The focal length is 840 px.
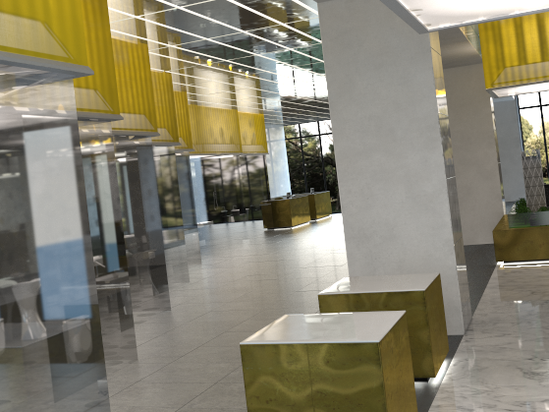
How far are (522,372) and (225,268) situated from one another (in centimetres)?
1607

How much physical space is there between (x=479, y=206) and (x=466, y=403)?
17.7 meters

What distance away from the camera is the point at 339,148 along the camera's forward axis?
1381 centimetres

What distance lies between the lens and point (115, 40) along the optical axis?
16.8 metres

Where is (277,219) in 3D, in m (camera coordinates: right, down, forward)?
(0.04, 0.70, 43.84)

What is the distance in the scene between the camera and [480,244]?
88.0 feet

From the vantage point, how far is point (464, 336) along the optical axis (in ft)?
43.7

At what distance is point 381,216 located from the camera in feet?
44.9

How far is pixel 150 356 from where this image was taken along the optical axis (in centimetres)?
1353

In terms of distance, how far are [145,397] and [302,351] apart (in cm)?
375

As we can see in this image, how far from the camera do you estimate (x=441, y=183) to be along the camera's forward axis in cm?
1341

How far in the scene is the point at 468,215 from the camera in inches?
1059

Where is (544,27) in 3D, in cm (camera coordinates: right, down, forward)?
(596, -405, 2035)

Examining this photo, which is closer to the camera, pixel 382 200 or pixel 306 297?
pixel 382 200

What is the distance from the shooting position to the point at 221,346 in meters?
13.9

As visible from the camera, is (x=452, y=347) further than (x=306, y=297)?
No

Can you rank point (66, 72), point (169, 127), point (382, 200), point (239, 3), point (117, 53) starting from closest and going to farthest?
1. point (66, 72)
2. point (382, 200)
3. point (239, 3)
4. point (117, 53)
5. point (169, 127)

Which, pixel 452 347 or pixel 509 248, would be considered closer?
pixel 452 347

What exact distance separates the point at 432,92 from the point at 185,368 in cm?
559

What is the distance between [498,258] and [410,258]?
831cm

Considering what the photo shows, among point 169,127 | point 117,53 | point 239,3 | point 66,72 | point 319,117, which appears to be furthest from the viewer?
point 319,117

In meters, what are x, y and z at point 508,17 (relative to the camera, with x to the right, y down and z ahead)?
(2.50, -2.07, 9.79)

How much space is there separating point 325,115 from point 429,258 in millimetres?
36801
